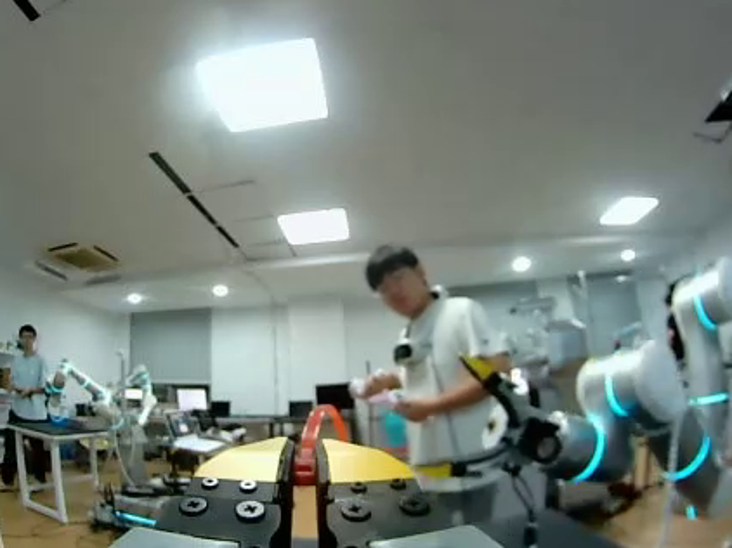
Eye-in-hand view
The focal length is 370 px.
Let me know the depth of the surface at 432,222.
3724 millimetres
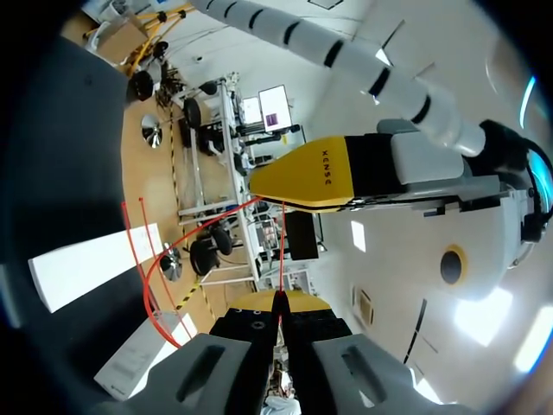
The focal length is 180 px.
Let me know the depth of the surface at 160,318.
296 millimetres
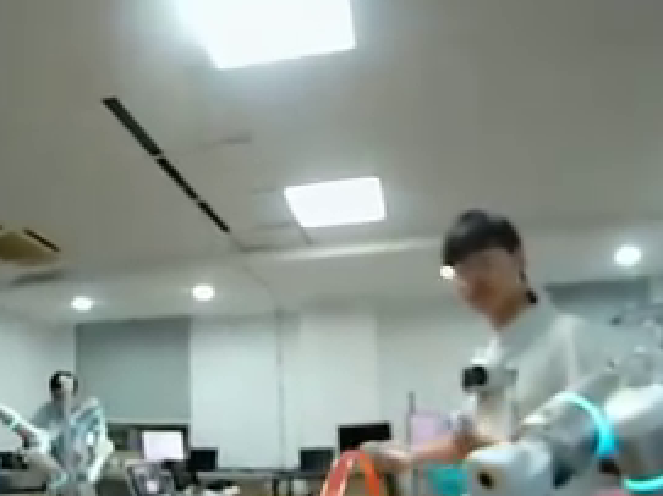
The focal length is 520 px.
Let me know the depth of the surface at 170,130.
2558 millimetres
